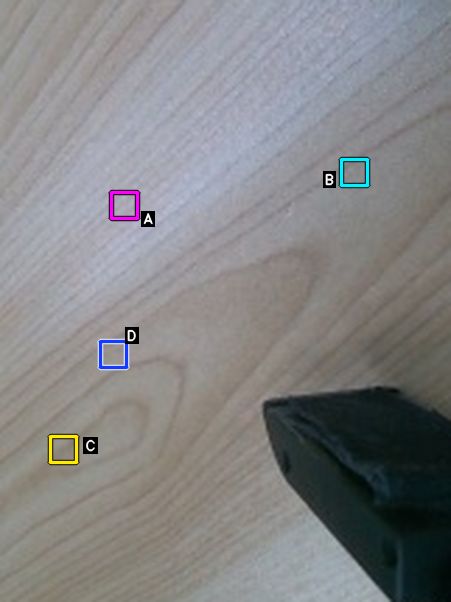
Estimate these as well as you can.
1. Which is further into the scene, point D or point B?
Point D.
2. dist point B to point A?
51 mm.
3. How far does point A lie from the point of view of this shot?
127 mm.
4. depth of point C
145 mm.
